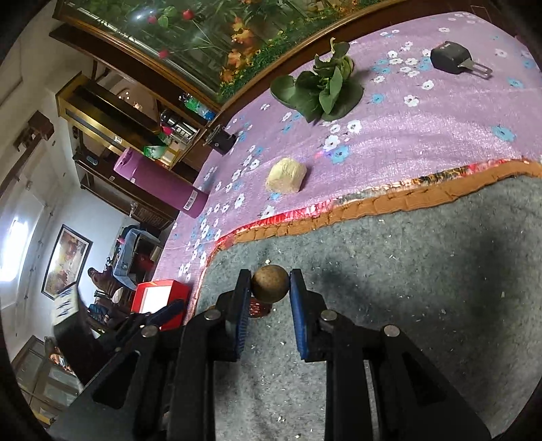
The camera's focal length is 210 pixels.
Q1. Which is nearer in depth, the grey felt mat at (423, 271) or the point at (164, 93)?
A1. The grey felt mat at (423, 271) is closest.

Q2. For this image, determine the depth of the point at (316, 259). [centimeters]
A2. It's 16.1 centimeters away.

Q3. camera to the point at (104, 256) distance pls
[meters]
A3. The point at (104, 256) sits about 3.846 meters away.

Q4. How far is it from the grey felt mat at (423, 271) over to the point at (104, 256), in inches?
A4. Just about 218.9 inches.

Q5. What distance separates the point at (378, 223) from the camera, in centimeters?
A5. Estimated at 13.3 centimeters.

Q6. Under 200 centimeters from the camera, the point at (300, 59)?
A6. yes

